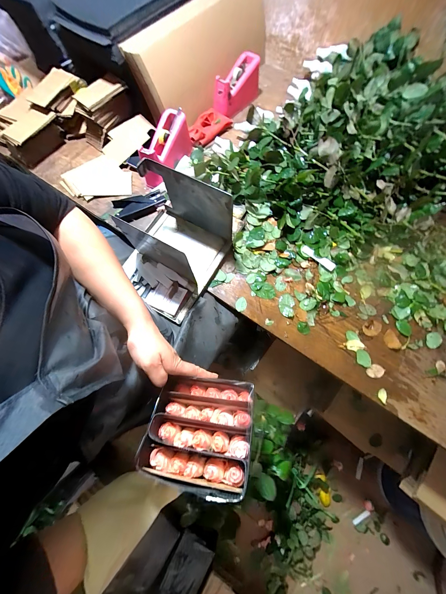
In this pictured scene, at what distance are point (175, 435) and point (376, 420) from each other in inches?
27.56

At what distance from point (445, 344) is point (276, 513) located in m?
1.05

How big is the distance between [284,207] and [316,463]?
1216 mm

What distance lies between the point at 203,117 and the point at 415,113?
0.60m

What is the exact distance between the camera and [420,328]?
0.51 metres

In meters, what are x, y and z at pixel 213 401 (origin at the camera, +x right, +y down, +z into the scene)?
(-0.015, 0.165, 0.343)

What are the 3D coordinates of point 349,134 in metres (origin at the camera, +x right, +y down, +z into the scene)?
(0.335, -0.432, 0.581)

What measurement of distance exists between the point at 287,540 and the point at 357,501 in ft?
1.25

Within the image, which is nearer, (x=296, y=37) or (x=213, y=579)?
(x=296, y=37)

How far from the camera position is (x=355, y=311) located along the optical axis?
0.53 metres

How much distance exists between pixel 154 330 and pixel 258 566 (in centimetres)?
123.7

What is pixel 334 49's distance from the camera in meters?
0.66

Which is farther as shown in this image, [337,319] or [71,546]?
[337,319]

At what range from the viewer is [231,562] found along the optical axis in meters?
0.94

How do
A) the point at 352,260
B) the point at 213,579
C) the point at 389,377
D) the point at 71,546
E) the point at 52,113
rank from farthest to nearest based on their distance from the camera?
the point at 213,579, the point at 52,113, the point at 352,260, the point at 389,377, the point at 71,546

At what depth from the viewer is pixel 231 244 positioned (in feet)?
1.87

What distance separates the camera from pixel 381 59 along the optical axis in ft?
2.07

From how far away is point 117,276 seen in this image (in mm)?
346

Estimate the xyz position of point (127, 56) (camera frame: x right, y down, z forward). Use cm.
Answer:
(-26.3, -66.3, 60.3)

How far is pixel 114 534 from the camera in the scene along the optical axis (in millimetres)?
309

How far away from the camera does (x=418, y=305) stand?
51.2 centimetres

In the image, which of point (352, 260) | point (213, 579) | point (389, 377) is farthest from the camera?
point (213, 579)

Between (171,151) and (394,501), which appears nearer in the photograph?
(171,151)
